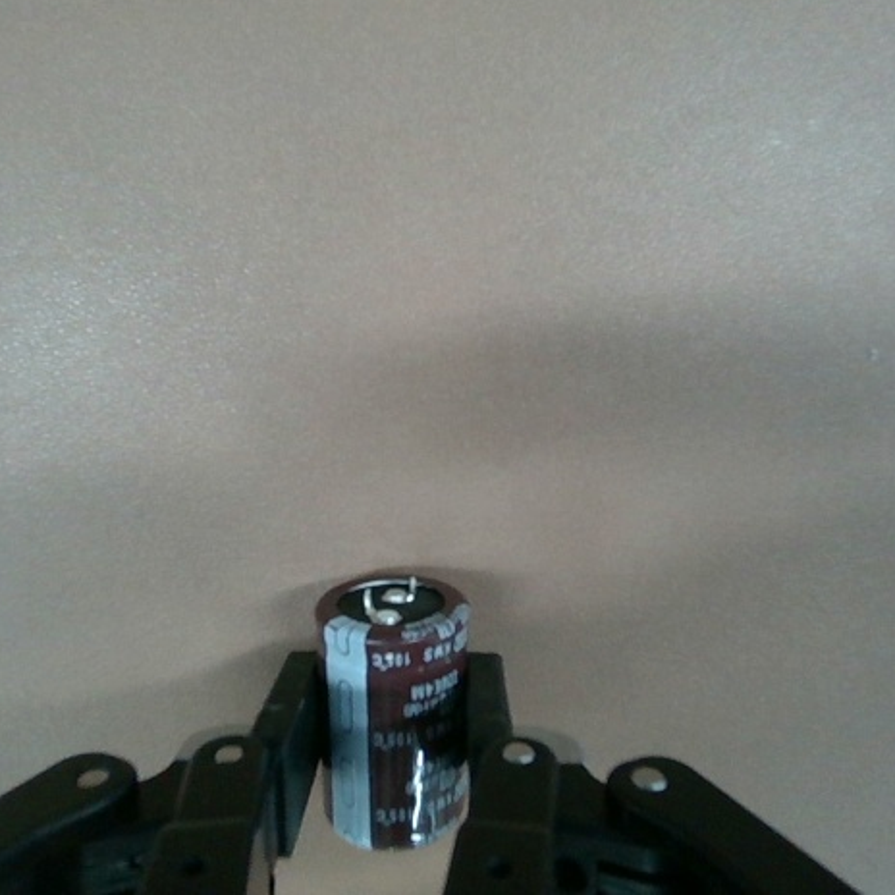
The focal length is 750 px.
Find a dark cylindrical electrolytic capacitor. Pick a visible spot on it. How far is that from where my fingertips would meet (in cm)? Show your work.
Where the fingertips would meet: pixel (391, 723), depth ~ 16.4 cm
Dark cylindrical electrolytic capacitor: pixel (390, 629), depth ~ 13.8 cm
Forward = object depth - fingertip depth = 13.8 - 16.4 = -2.6 cm
Right of the fingertips ~ 0.2 cm
Down from the fingertips ~ -2.7 cm
Total distance = sqrt(forward**2 + right**2 + down**2) = sqrt((-2.6)**2 + 0.2**2 + (-2.7)**2) = 3.8 cm
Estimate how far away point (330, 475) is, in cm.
16.6
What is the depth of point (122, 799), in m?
0.108
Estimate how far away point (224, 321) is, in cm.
16.1
